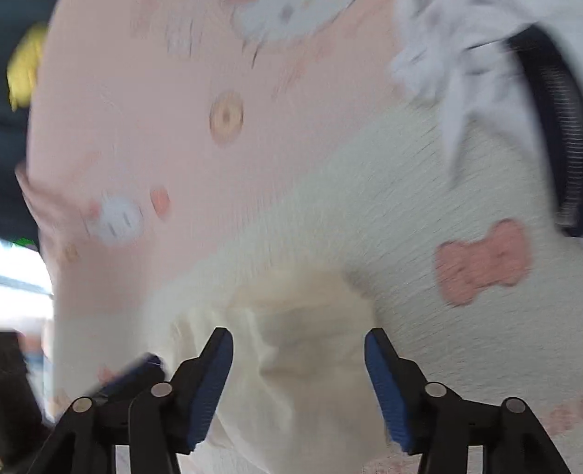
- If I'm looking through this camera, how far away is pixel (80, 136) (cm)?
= 41.6
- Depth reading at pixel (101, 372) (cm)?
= 43.3
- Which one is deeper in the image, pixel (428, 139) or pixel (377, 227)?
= pixel (377, 227)
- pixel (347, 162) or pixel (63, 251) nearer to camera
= pixel (347, 162)
